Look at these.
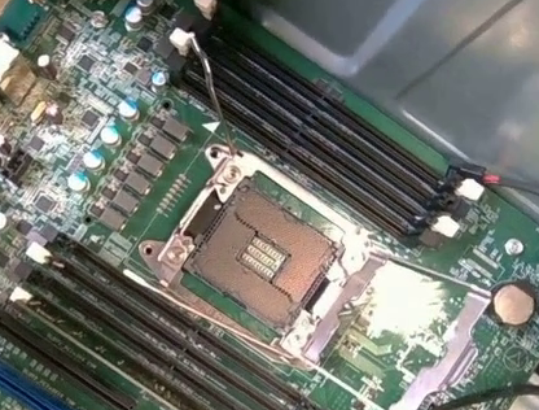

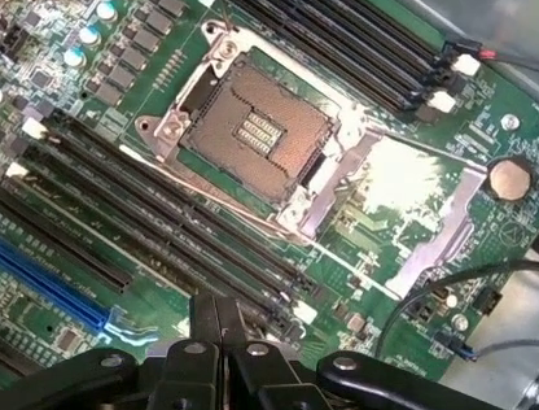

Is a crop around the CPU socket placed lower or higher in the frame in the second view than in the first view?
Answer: higher
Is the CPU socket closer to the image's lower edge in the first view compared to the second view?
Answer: yes
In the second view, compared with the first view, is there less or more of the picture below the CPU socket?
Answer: more
